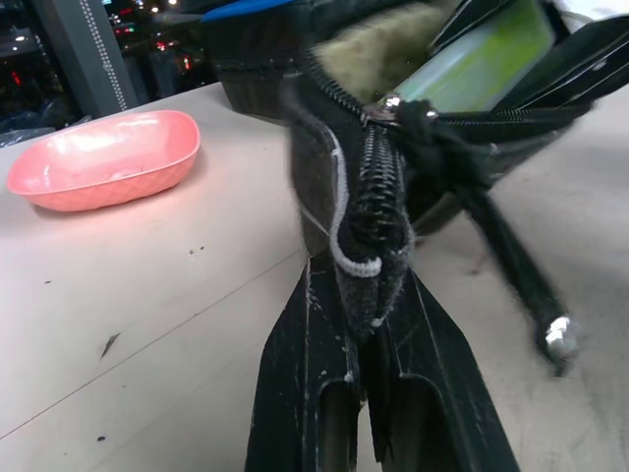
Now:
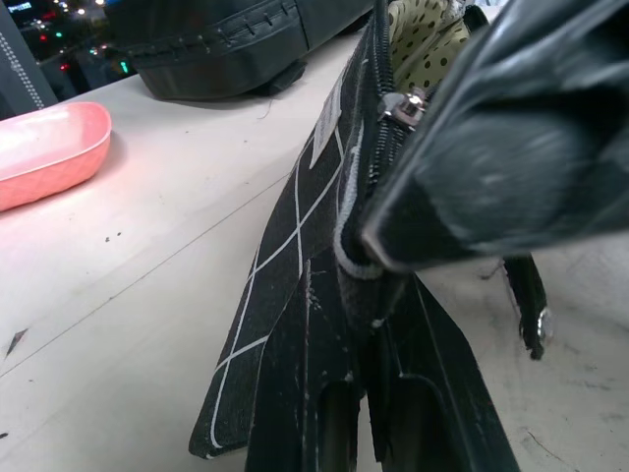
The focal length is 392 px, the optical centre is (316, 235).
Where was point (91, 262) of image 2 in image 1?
[177, 273]
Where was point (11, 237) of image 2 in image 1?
[102, 237]
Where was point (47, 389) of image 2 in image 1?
[139, 398]
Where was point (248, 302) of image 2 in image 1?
hidden
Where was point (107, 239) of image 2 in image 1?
[191, 252]
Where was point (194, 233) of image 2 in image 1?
[274, 258]
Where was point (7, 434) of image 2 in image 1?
[104, 438]
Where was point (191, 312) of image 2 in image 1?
hidden
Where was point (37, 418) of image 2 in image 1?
[131, 426]
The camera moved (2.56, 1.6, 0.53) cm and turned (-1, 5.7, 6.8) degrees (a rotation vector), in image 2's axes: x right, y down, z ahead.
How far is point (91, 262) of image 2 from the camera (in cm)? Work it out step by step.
Same point in image 1: (177, 273)
Lens distortion: small
Without the rotation = (177, 273) rotated by (1, -5.7, -6.8) degrees = (137, 287)
Shift in x = 137 - 91 = 46 px
Pixels from centre = 137 - 316 = -179 px
Depth = (focal length · move right - pixels from centre · move ahead) / shift = (392 · 2.56 - (-179) · 0.53) / 46 = (1003.52 - (-94.87)) / 46 = 1098.39 / 46 = 23.9 cm
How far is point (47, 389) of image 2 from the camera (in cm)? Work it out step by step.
Same point in image 1: (139, 398)
Lens distortion: small
Without the rotation = (139, 398) rotated by (1, -5.7, -6.8) degrees = (113, 421)
Shift in x = 113 - 47 = 66 px
Pixels from centre = 113 - 316 = -203 px
Depth = (focal length · move right - pixels from centre · move ahead) / shift = (392 · 2.56 - (-203) · 0.53) / 66 = (1003.52 - (-107.59)) / 66 = 1111.11 / 66 = 16.8 cm
